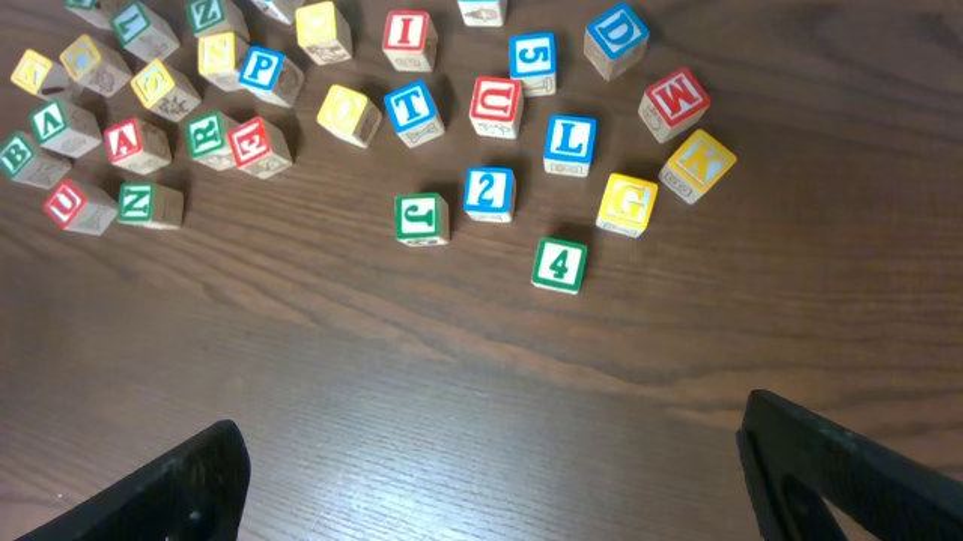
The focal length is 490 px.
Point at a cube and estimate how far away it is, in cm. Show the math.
Position in the image: (700, 163)
Endpoints: (677, 149), (715, 183)
Apparent size = sqrt((715 - 677)**2 + (183 - 149)**2) = 51 px
Physical size ~ 3.1 cm
Depth = focal length * physical size / apparent size = 490 * 3.1 / 51 = 29.8 cm
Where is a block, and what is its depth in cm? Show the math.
Position in the image: (569, 140)
Endpoints: (565, 175), (573, 116)
Apparent size = sqrt((573 - 565)**2 + (175 - 116)**2) = 60 px
Physical size ~ 3.9 cm
Depth = focal length * physical size / apparent size = 490 * 3.9 / 60 = 31.9 cm
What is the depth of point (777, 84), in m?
0.327
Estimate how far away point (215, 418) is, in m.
0.365
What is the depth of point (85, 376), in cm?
38.7
